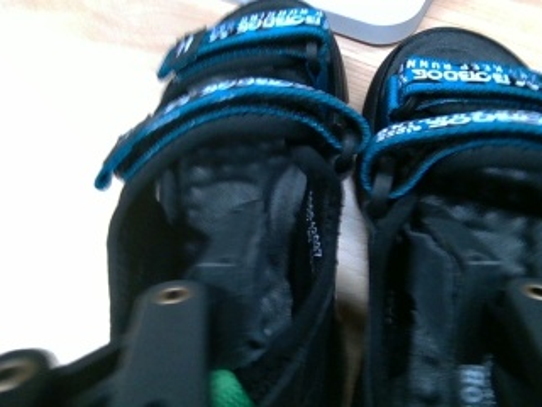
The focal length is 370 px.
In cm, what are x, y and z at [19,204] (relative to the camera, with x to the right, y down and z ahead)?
(-12.5, 0.0, 19.4)

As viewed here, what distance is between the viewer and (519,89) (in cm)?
11.8

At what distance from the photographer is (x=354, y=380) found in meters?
0.130

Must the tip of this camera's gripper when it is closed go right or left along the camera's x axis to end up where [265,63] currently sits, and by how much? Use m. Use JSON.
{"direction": "left", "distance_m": 0.021}

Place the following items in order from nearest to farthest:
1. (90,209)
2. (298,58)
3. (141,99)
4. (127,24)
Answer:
1. (298,58)
2. (90,209)
3. (141,99)
4. (127,24)

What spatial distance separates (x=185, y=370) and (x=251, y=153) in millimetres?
72

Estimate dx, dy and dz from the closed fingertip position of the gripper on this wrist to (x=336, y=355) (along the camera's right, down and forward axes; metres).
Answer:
(0.006, 0.049, 0.022)

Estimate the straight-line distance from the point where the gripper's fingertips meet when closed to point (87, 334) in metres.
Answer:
0.119

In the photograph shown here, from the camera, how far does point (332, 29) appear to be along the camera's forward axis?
8.05 inches

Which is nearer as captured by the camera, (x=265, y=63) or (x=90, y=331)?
(x=265, y=63)

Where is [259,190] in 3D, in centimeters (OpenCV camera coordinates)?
(-0.3, -0.3, 10.1)

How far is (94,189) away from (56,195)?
0.063 ft

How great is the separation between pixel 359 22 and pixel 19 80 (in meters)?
0.200

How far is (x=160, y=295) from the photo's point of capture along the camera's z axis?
0.067 metres

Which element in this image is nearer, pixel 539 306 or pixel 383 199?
pixel 539 306

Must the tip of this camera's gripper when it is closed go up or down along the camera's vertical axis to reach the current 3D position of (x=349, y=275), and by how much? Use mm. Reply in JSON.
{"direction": "down", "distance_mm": 24}

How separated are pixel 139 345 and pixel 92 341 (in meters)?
0.123

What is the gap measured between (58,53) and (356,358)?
24.0cm

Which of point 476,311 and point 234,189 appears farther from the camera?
point 234,189

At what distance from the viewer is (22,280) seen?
177 mm

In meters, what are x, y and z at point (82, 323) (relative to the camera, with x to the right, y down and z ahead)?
(-0.080, 0.051, 0.164)

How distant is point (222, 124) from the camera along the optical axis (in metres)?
0.108

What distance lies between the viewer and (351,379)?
13.1 centimetres

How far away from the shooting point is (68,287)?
172 millimetres

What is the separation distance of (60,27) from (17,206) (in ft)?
0.403

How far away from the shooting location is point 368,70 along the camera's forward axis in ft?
0.637

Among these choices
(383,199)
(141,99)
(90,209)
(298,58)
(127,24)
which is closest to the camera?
(383,199)
